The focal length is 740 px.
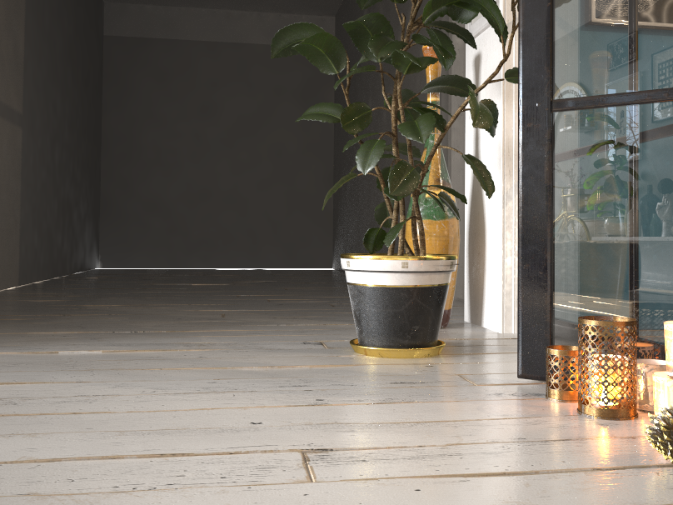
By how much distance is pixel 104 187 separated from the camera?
27.3 feet

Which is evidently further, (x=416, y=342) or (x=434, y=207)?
(x=434, y=207)

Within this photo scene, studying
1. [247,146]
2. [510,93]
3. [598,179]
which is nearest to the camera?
[598,179]

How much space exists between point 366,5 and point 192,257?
6.33 meters

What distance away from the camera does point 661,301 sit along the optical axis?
62.3 inches

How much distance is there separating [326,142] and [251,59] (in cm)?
129

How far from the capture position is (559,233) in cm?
171

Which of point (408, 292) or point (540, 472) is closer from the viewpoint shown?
point (540, 472)

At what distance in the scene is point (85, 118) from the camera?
7.33 metres

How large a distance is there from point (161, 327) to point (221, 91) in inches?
240

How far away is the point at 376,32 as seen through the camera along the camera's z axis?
222 centimetres

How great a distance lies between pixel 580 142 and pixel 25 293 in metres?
3.71

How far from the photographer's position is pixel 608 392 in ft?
4.58

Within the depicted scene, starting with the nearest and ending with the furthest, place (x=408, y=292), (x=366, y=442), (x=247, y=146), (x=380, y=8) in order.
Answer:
(x=366, y=442), (x=408, y=292), (x=380, y=8), (x=247, y=146)

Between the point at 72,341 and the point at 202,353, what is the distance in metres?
0.53

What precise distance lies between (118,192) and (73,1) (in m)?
2.33

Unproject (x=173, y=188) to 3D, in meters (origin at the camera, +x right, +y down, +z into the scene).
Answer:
(-1.85, -0.73, 8.43)

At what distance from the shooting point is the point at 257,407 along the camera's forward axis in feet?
4.90

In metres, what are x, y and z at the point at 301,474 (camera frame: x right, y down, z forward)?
(-0.05, 0.32, 1.08)

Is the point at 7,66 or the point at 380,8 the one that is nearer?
the point at 7,66

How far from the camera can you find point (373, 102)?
20.8 ft

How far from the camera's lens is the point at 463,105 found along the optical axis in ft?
6.95

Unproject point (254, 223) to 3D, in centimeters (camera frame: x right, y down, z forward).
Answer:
(-95, -34, 857)
